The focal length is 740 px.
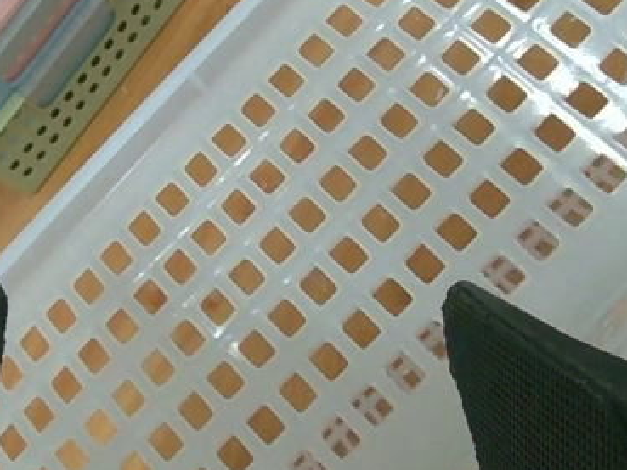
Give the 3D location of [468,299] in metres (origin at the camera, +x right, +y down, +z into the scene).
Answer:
(0.028, 0.012, 0.141)

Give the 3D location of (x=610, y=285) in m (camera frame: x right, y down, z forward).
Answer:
(0.068, 0.012, 0.180)

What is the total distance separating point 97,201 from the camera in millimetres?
192

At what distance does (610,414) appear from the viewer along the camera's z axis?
91 mm

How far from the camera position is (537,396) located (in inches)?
4.33

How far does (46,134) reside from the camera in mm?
476

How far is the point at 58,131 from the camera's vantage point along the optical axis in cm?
48.5

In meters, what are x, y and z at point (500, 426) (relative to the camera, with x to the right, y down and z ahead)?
(0.030, 0.031, 0.124)

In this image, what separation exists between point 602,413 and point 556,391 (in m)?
0.01

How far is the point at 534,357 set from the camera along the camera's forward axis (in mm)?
111

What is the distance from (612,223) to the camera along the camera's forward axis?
0.18 meters

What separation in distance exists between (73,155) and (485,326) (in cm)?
43.3

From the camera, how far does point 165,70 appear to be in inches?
19.86

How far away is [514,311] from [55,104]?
0.41 metres

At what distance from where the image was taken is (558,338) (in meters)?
0.12
